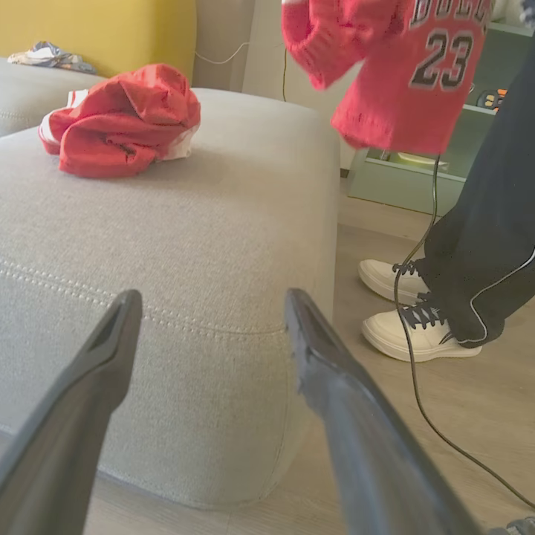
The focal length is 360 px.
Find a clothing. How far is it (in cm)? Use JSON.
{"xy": [125, 127], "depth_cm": 40.1}
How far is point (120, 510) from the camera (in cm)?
46.8
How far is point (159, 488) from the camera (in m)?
0.38
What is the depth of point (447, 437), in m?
0.64
